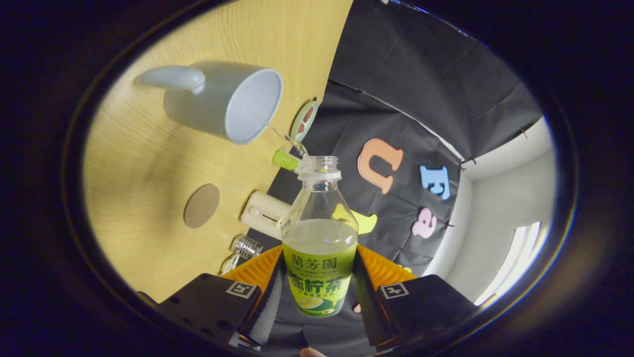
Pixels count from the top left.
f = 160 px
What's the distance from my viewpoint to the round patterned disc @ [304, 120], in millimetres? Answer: about 544 millimetres
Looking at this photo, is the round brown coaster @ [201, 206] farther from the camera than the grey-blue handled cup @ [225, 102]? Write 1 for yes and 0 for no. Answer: 1
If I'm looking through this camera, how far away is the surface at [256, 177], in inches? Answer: about 19.4 inches
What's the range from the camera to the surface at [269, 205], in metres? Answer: about 0.422 metres
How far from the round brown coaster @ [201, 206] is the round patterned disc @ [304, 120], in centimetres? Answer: about 46.7 centimetres
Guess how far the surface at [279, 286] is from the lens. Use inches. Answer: about 3.5 inches
